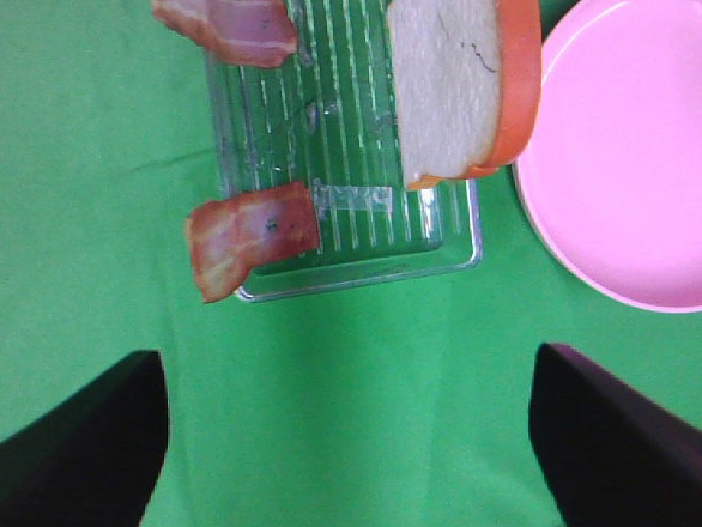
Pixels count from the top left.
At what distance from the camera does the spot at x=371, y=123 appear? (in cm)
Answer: 35.2 cm.
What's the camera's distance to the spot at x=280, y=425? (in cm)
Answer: 36.3 cm.
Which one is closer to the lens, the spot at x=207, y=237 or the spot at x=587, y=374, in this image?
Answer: The spot at x=587, y=374.
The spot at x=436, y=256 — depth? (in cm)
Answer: 36.6 cm.
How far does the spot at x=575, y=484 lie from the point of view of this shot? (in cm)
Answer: 10.5 cm.
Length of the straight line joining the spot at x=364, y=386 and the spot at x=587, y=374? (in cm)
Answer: 27.3 cm.
